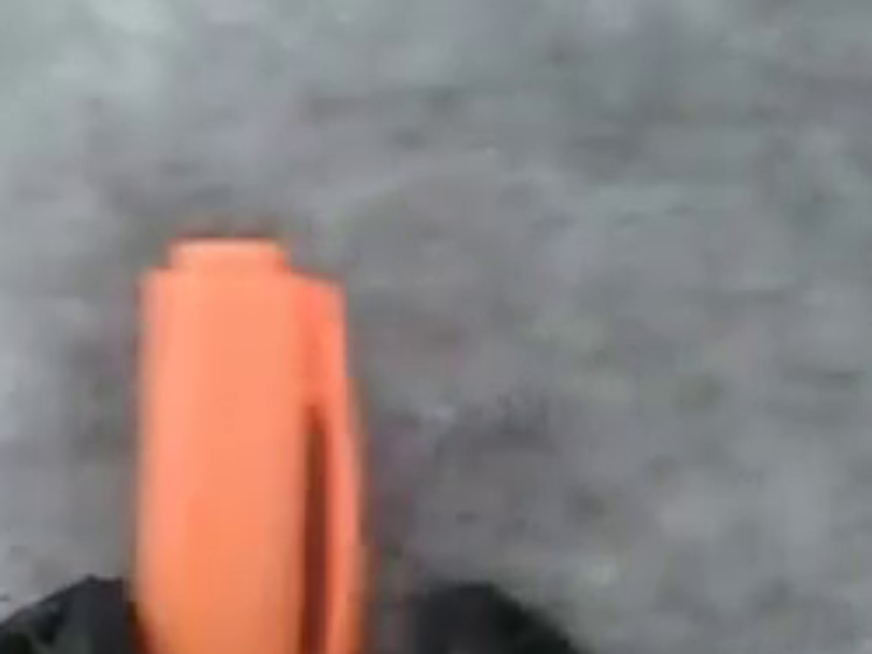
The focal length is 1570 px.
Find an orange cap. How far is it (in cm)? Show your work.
Pixel: (246, 536)
Opposite edges: (138, 528), (362, 528)
Size in the image = 362 - 138 = 224 px
Physical size ≈ 1.7 cm
Depth = focal length × physical size / size in the image = 1570 × 1.7 / 224 = 11.9 cm
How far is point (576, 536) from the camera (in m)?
0.12
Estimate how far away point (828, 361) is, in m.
0.12
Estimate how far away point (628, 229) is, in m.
0.12
